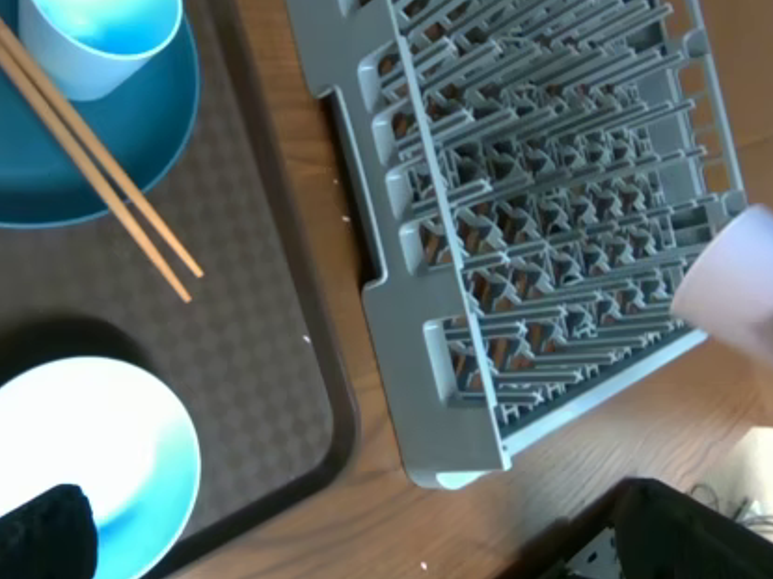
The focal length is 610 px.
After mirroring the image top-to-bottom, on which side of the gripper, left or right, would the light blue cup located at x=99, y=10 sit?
Left.
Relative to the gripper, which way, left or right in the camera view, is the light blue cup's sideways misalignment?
Left.
